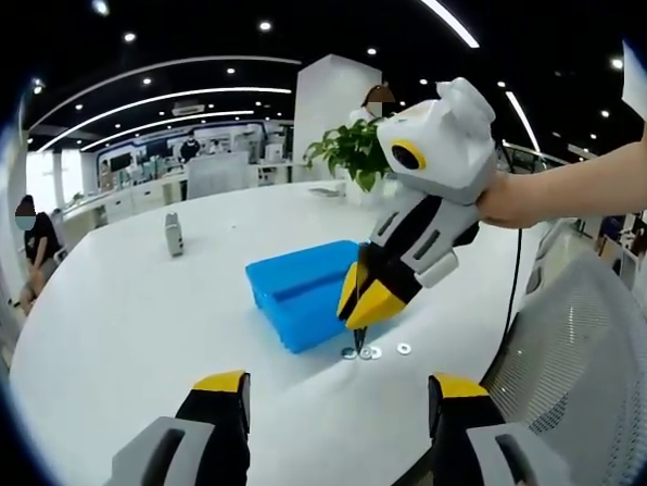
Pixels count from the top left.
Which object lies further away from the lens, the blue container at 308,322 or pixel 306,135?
That's pixel 306,135.
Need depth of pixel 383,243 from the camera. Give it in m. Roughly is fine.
Close to 0.18m.
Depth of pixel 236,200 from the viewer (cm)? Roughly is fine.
Close to 85cm.
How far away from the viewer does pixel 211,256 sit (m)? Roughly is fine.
Somewhere near 0.42m.
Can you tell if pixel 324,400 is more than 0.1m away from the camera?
yes
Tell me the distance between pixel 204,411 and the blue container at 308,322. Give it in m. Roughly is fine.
It's about 0.15m.
